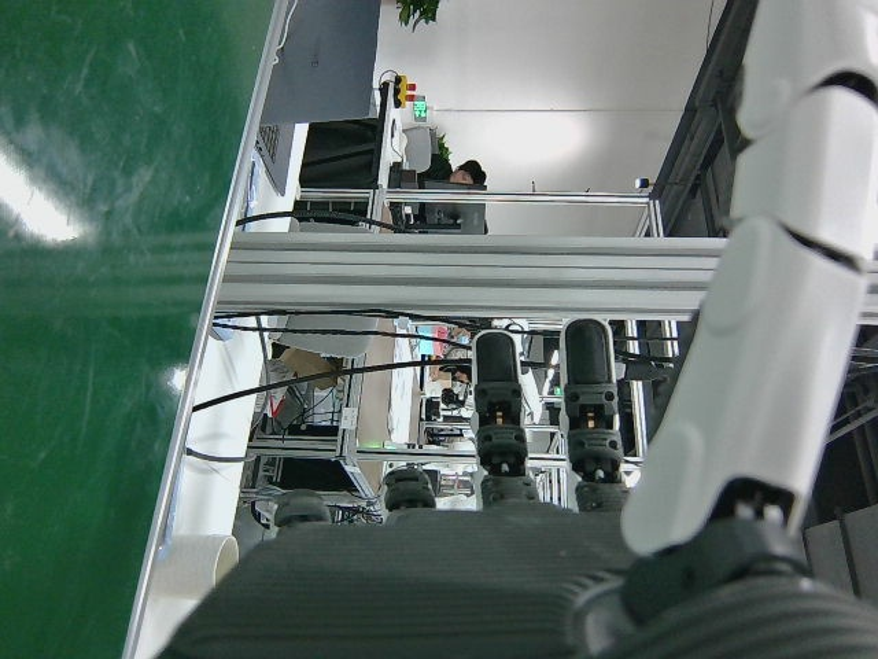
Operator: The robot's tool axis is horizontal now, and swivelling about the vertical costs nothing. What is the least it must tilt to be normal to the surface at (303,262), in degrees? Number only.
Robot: 2
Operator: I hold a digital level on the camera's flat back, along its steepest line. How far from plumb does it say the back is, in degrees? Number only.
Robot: 1
